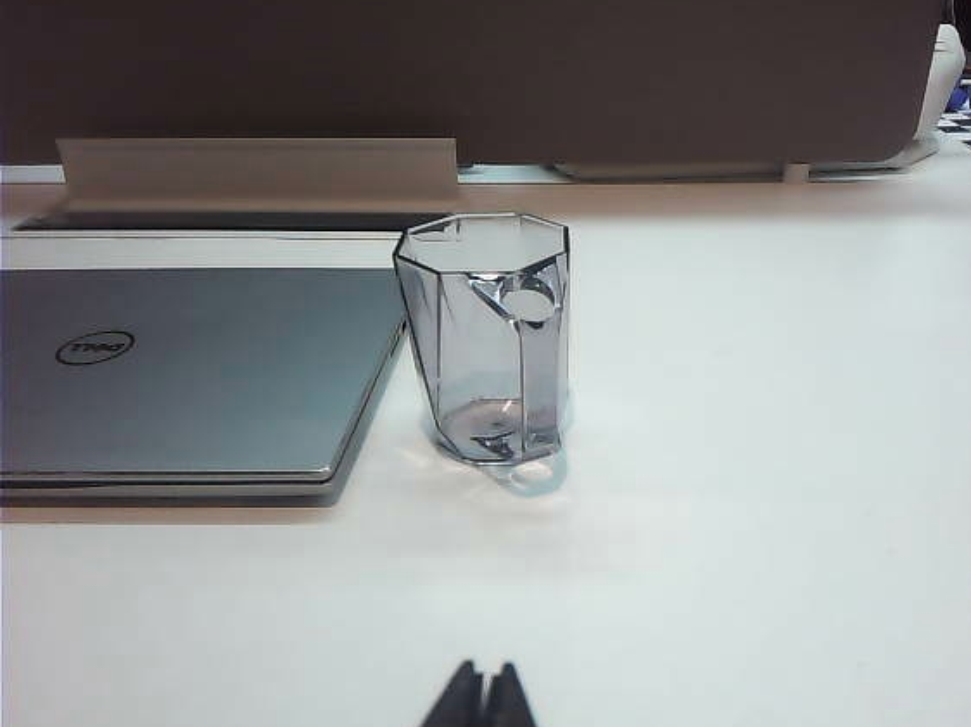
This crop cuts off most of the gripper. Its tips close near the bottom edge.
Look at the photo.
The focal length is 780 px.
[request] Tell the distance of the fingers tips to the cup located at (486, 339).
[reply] 24.2 cm.
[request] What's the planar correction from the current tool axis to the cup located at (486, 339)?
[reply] 2.8 cm left / 7.2 cm down.
